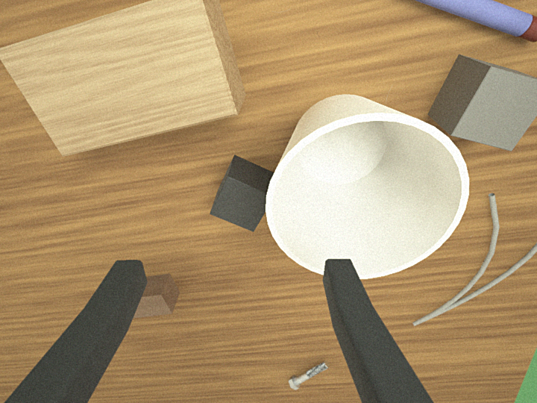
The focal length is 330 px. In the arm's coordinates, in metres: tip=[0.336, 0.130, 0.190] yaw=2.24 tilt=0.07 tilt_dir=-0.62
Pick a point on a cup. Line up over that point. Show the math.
Cup: pixel (365, 188)
Spot straight below the gripper: (258, 142)
Error right in the picture: about 0.073 m
Error up in the picture: about -0.023 m
Picture right, in the arm's axes = (cos(yaw), sin(yaw)) = (cos(2.24), sin(2.24)) = (-0.620, 0.784)
Picture up, in the arm's axes = (-sin(yaw), cos(yaw)) = (-0.784, -0.620)
Move = error right * picture right + error up * picture up = 0.073 * (-0.620, 0.784) + (-0.023) * (-0.784, -0.620) = (-0.027, 0.071) m
Target = tip + move = (0.336, 0.130) + (-0.027, 0.071) = (0.309, 0.201) m
Length of the move = sqrt((-0.027)^2 + 0.071^2) = 0.076 m
Lined up to begin with (within 0.02 m)? 0.076 >= 0.02, so no
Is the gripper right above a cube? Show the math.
Cube: pixel (242, 194)
Spot straight below the gripper: (258, 142)
Error right in the picture: about -0.008 m
Error up in the picture: about -0.021 m
Picture right, in the arm's axes = (cos(yaw), sin(yaw)) = (cos(2.24), sin(2.24)) = (-0.620, 0.784)
Picture up, in the arm's axes = (-sin(yaw), cos(yaw)) = (-0.784, -0.620)
Move = error right * picture right + error up * picture up = -0.008 * (-0.620, 0.784) + (-0.021) * (-0.784, -0.620) = (0.021, 0.007) m
Target = tip + move = (0.336, 0.130) + (0.021, 0.007) = (0.357, 0.137) m
Length of the move = sqrt(0.021^2 + 0.007^2) = 0.022 m
Lined up (within 0.02 m)? 0.022 >= 0.02, so no
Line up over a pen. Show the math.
Pen: pixel (491, 16)
Spot straight below the gripper: (258, 142)
Error right in the picture: about 0.121 m
Error up in the picture: about 0.077 m
Picture right, in the arm's axes = (cos(yaw), sin(yaw)) = (cos(2.24), sin(2.24)) = (-0.620, 0.784)
Picture up, in the arm's axes = (-sin(yaw), cos(yaw)) = (-0.784, -0.620)
Move = error right * picture right + error up * picture up = 0.121 * (-0.620, 0.784) + 0.077 * (-0.784, -0.620) = (-0.135, 0.047) m
Target = tip + move = (0.336, 0.130) + (-0.135, 0.047) = (0.201, 0.177) m
Length of the move = sqrt((-0.135)^2 + 0.047^2) = 0.143 m
Lined up to begin with (within 0.02 m)? 0.143 >= 0.02, so no
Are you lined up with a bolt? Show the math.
Bolt: pixel (307, 374)
Spot straight below the gripper: (258, 142)
Error right in the picture: about 0.053 m
Error up in the picture: about -0.266 m
Picture right, in the arm's axes = (cos(yaw), sin(yaw)) = (cos(2.24), sin(2.24)) = (-0.620, 0.784)
Picture up, in the arm's axes = (-sin(yaw), cos(yaw)) = (-0.784, -0.620)
Move = error right * picture right + error up * picture up = 0.053 * (-0.620, 0.784) + (-0.266) * (-0.784, -0.620) = (0.176, 0.206) m
Target = tip + move = (0.336, 0.130) + (0.176, 0.206) = (0.512, 0.336) m
Length of the move = sqrt(0.176^2 + 0.206^2) = 0.271 m
Lined up (within 0.02 m)? 0.271 >= 0.02, so no
